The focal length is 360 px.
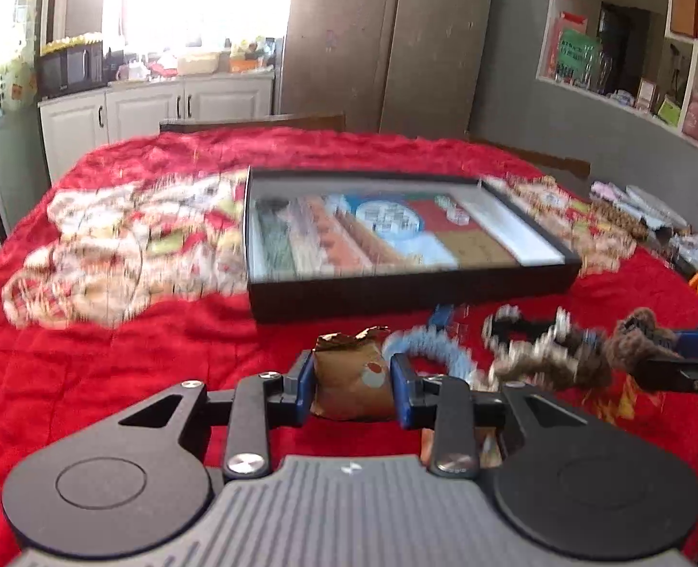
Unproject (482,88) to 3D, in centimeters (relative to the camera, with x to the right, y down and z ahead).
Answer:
(65.9, -96.2, 149.4)

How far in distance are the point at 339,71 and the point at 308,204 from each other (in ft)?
3.943

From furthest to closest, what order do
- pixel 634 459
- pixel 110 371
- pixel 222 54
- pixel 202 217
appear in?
1. pixel 222 54
2. pixel 202 217
3. pixel 110 371
4. pixel 634 459

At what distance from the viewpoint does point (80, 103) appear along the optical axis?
1300 millimetres

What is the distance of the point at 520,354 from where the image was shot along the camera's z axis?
17.9 centimetres

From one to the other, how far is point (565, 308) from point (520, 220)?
0.462ft

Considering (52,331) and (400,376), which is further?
(52,331)

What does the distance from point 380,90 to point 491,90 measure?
0.556m

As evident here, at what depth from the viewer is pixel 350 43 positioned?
1.239 meters

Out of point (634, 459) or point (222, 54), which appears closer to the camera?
point (634, 459)

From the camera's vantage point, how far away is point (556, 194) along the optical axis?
1.930 feet

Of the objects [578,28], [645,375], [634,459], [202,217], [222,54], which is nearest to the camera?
[634,459]

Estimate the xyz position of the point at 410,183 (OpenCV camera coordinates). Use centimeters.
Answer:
(8.0, -13.0, 45.2)

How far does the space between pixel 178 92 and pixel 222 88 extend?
230mm

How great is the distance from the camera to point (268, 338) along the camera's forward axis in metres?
0.246

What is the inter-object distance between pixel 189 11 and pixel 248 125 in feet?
5.362

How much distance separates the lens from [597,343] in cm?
22.3

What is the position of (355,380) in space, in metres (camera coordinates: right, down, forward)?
(0.002, 0.037, 0.133)

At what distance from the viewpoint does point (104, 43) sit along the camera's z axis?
46.52 inches

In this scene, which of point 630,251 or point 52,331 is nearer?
point 52,331

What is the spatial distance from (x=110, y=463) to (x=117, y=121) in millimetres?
2010

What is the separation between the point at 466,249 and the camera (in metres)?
0.367

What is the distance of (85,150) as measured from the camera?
146.5 centimetres
